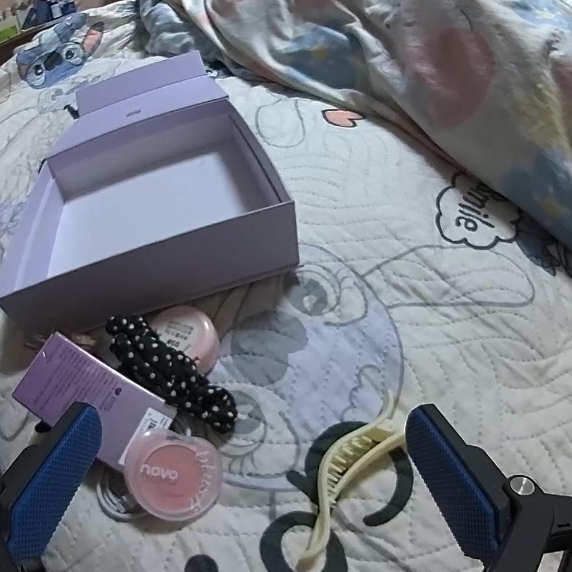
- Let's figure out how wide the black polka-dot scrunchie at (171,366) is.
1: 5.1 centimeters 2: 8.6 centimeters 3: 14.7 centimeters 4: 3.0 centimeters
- 4: 3.0 centimeters
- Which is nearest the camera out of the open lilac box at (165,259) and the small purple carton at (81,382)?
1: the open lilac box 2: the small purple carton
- 2: the small purple carton
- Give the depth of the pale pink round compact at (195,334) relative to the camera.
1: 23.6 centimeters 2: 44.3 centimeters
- 1: 23.6 centimeters
